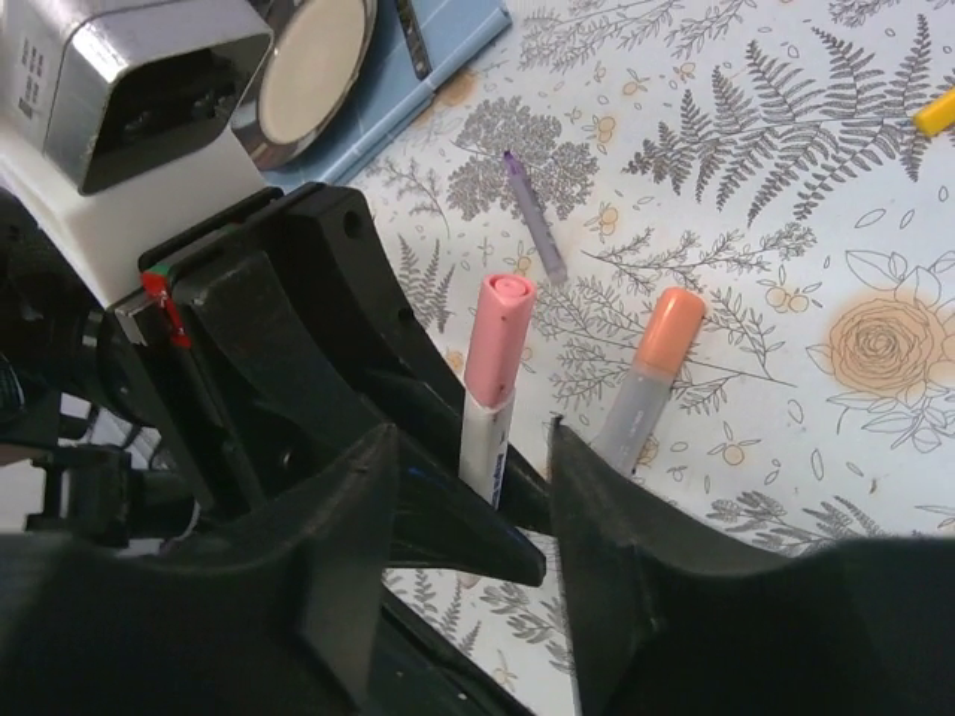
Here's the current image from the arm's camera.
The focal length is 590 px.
**From the viewpoint of someone looking out from the camera, is the yellow cap @ column 933, row 118 on their left or right?**
Right.

**To avoid crossing, the arm entering from the image's left edge should take which object, the yellow cap @ column 933, row 118 or the pink cap @ column 505, row 302?**
The pink cap.

**Suppose a laser rangefinder on the camera measures both. Which reflection returns later, the yellow cap @ column 933, row 118 or the pink cap @ column 505, row 302?**
The yellow cap.

**Someone says the pink cap @ column 505, row 302 is nearer to the camera than the yellow cap @ column 933, row 118. Are they right?**
Yes.

**Cropping away the upper part of the picture bit by bit, which of the pink cap @ column 505, row 302 or the yellow cap @ column 933, row 118 is the last to remain?**
The pink cap.

